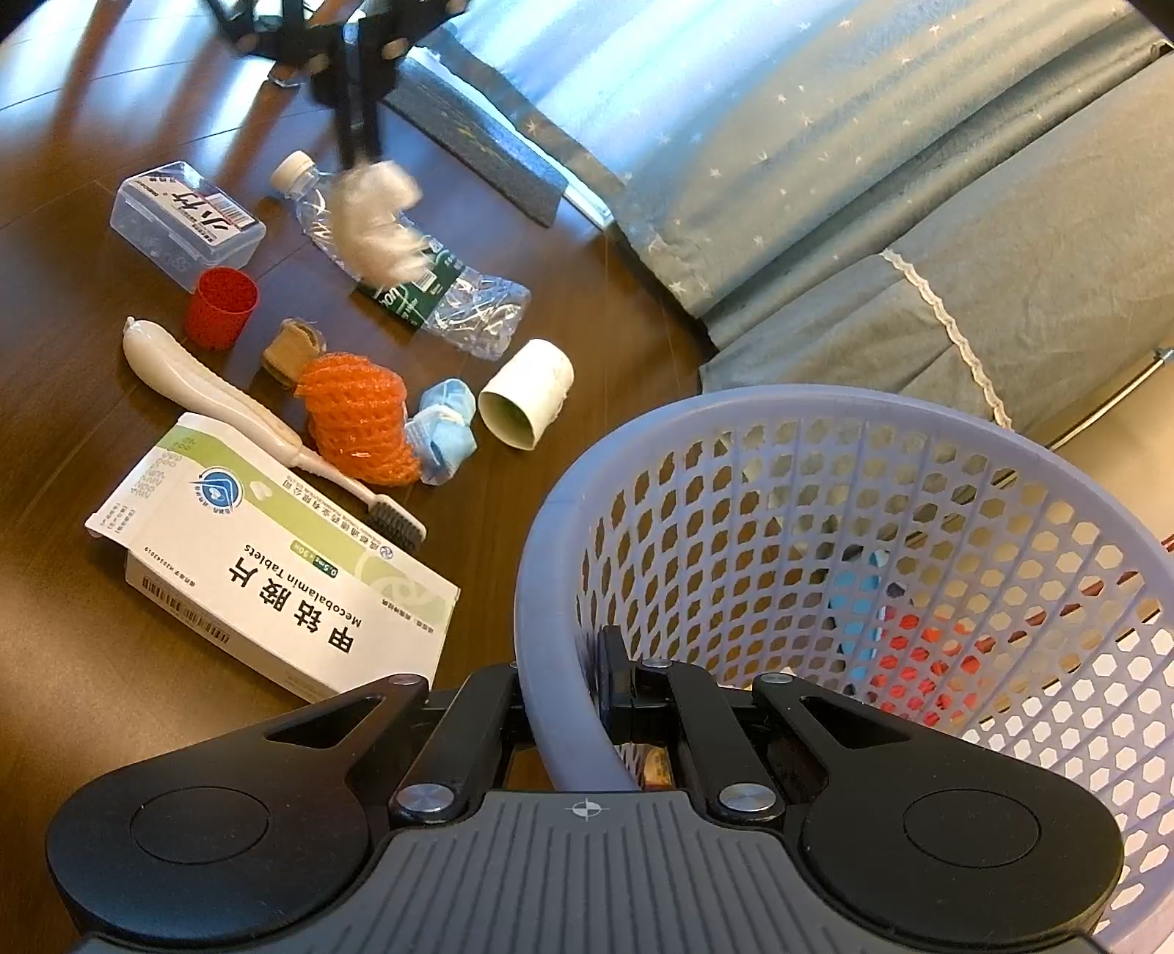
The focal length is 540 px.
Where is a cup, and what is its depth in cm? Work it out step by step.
Position in the image: (519, 402)
Endpoints: (498, 371), (557, 414)
Size in the image = sqrt((557 - 498)**2 + (414 - 371)**2) = 73 px
Actual size ~ 5.6 cm
Distance = focal length * actual size / size in the image = 540 * 5.6 / 73 = 41.4 cm
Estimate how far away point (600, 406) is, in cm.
54.1
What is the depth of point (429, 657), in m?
0.227
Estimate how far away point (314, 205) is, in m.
0.347
